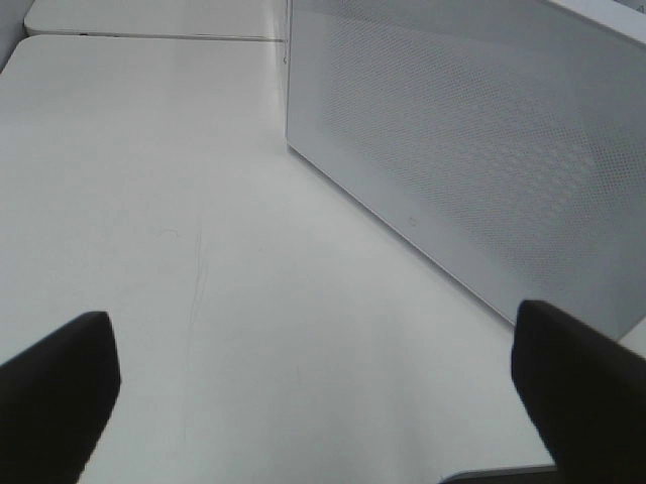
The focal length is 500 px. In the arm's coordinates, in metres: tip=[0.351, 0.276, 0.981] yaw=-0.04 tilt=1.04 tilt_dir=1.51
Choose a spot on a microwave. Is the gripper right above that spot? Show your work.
Microwave: at (474, 151)
Going straight down, the gripper lands: below the picture
Gap right in the picture ≈ 0.114 m
Gap up in the picture ≈ 0.205 m
Picture right, in the arm's axes = (cos(yaw), sin(yaw)) = (cos(-0.04), sin(-0.04)) = (0.999, -0.040)
Picture up, in the arm's axes = (-sin(yaw), cos(yaw)) = (0.040, 0.999)
Move = gap right × picture right + gap up × picture up = 0.114 × (0.999, -0.040) + 0.205 × (0.040, 0.999) = (0.122, 0.200) m
Goal = tip + move = (0.351, 0.276) + (0.122, 0.200) = (0.473, 0.476) m
Distance to move = √(0.122² + 0.200²) = 0.234 m
Lined up (within 0.02 m)? 0.234 ≥ 0.02, so no
